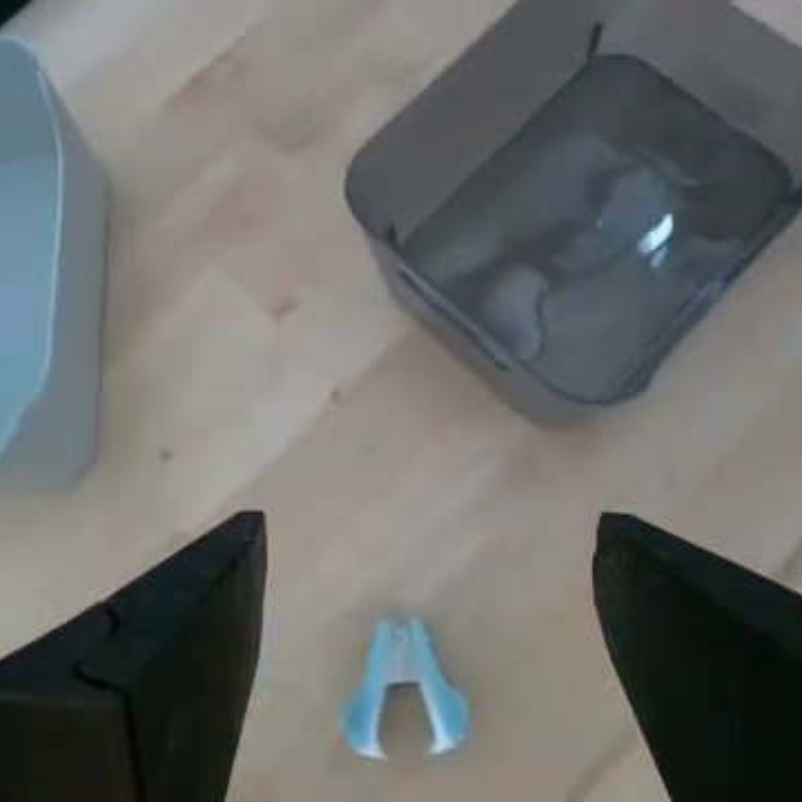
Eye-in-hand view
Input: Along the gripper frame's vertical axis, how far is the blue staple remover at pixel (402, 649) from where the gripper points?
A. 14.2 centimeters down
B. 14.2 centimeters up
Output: A
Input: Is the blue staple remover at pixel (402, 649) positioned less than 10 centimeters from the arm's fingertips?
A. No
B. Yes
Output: A
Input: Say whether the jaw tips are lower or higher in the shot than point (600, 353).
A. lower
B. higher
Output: A
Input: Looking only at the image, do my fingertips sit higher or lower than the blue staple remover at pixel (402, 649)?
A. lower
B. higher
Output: B
